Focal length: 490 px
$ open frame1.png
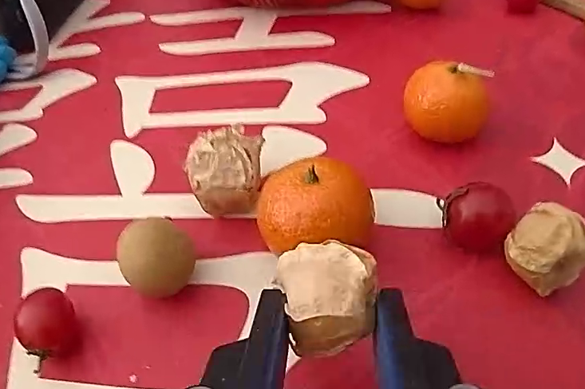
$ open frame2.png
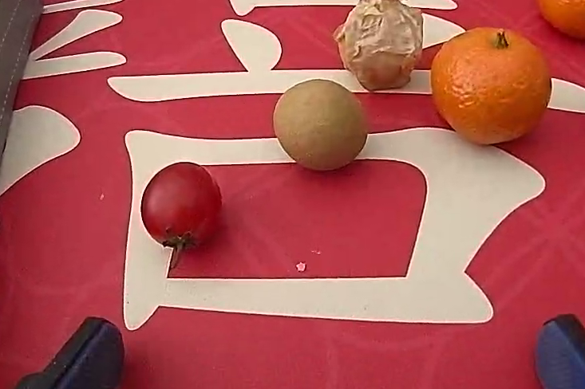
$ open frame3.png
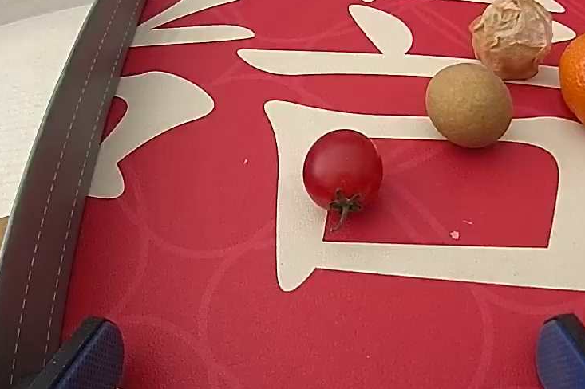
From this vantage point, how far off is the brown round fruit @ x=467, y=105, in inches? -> Somewhere near 5.2 inches.
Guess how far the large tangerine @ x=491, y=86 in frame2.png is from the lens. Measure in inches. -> 5.0 inches from the camera.
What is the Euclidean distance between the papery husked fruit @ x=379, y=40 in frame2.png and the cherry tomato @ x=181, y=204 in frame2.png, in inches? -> 3.0 inches
